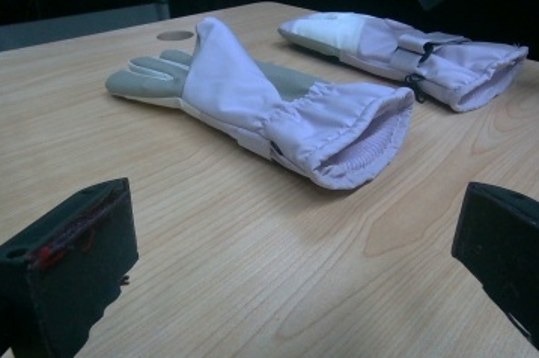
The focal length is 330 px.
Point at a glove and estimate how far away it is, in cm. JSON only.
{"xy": [464, 71], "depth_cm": 27.5}
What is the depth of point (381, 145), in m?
0.205
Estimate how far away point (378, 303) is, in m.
0.139
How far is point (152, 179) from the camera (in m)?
0.202
